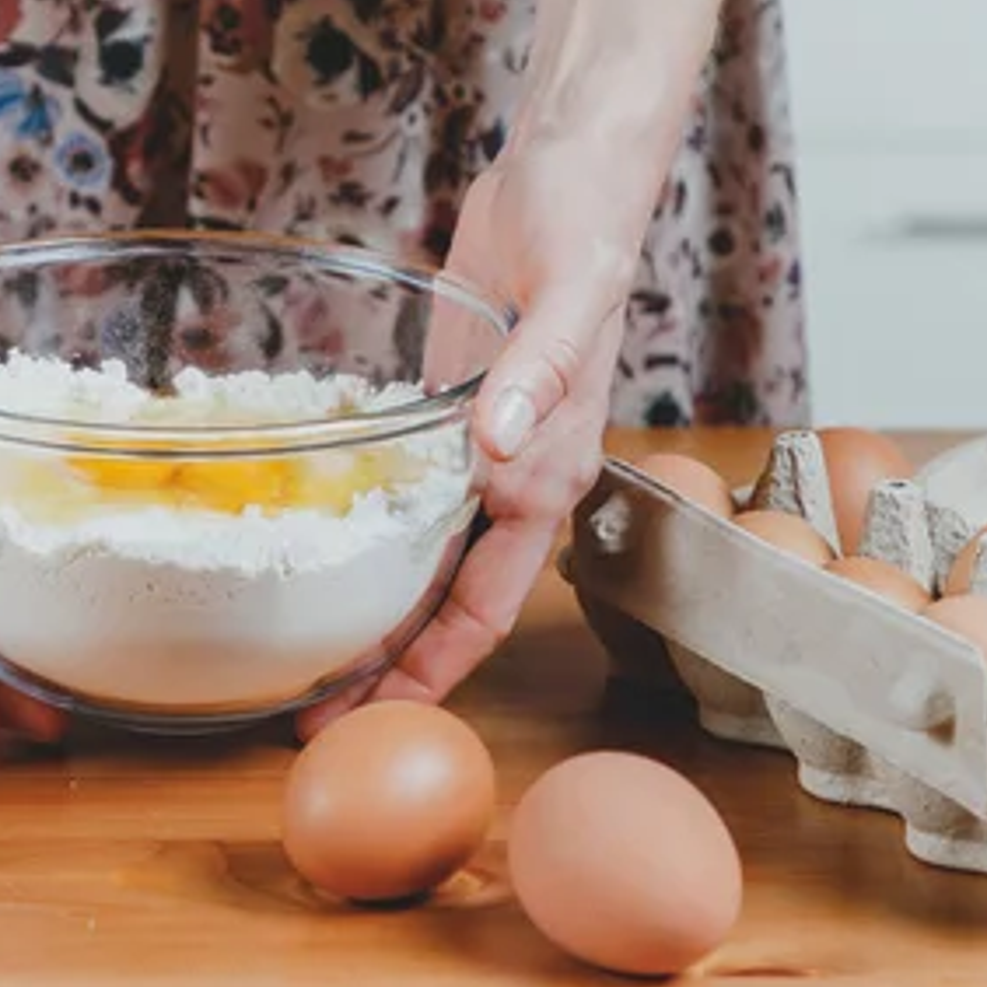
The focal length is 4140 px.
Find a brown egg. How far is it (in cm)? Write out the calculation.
Pixel: (624, 866)
Endpoints: (526, 792), (726, 936)
Span in pixels = √((726 - 526)² + (936 - 792)²) = 246 px
Real span ≈ 5.9 cm
Depth = focal length × real span / span in pixels = 4140 × 5.9 / 246 = 99.3 cm
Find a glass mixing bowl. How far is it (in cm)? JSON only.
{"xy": [180, 470], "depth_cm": 106.5}
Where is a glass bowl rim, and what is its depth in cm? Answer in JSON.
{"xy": [215, 432], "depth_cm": 104.9}
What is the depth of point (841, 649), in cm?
104.1
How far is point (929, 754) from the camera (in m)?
1.02
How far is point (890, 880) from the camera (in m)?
1.05
